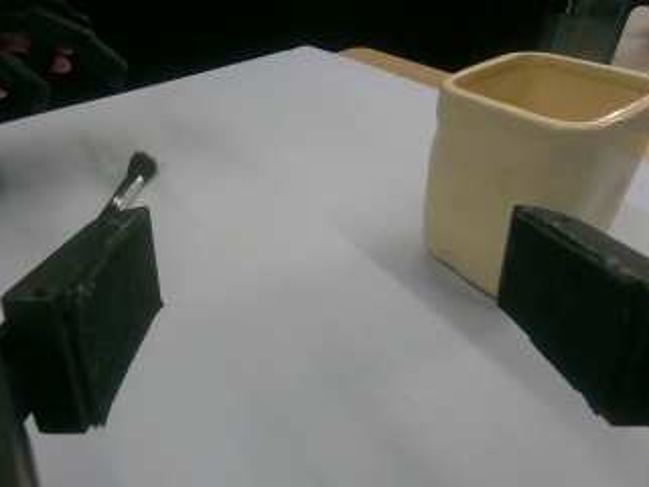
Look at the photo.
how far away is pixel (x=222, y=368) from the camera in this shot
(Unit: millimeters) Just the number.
223
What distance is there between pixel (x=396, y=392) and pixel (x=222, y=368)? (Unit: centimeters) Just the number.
8.8
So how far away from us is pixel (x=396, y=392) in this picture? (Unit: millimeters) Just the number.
207
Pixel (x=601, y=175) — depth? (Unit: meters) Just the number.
0.208
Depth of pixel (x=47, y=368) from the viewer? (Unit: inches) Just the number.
2.7
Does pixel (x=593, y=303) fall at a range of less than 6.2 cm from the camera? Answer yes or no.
No.
